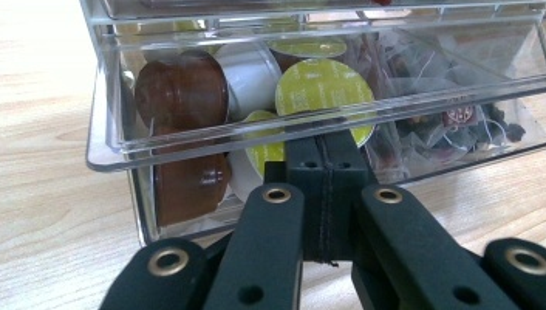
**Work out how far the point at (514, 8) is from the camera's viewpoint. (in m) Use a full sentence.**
The point at (514, 8) sits 0.193 m from the camera.

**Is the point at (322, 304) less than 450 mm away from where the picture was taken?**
yes

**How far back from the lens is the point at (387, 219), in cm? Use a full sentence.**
The range from the camera to the point at (387, 219) is 6.8 cm.

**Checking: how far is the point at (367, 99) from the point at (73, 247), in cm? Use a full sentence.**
The vector from the point at (367, 99) to the point at (73, 247) has a length of 18.9 cm.

